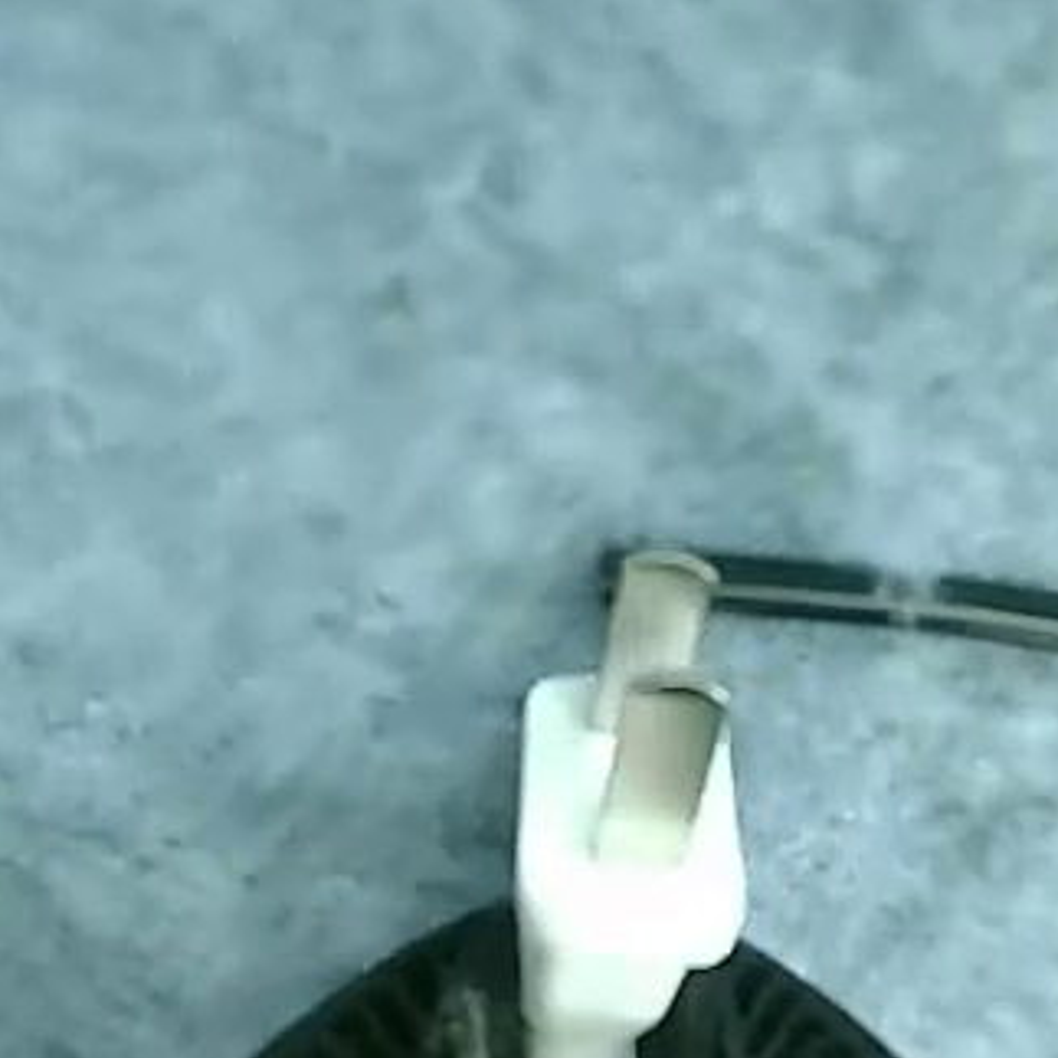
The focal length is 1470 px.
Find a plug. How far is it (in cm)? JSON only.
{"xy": [630, 830], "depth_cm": 9.4}
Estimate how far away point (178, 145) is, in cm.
8.9
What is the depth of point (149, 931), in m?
0.121
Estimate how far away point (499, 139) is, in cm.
8.9
